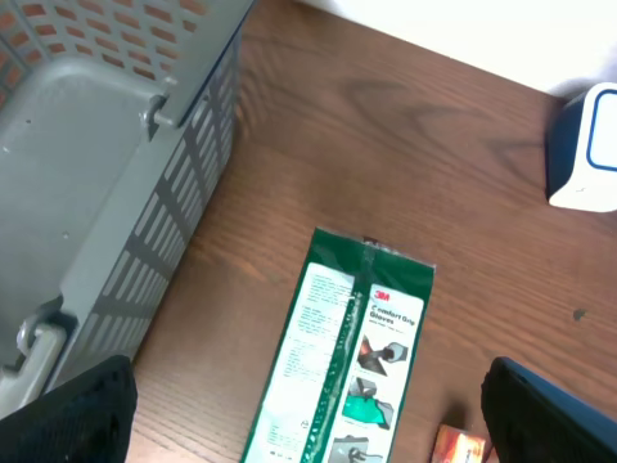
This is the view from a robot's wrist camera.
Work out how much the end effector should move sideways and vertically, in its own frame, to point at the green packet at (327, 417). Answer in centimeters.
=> right by 2.0 centimeters, down by 26.5 centimeters
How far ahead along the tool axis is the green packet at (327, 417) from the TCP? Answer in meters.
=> roughly 0.211 meters
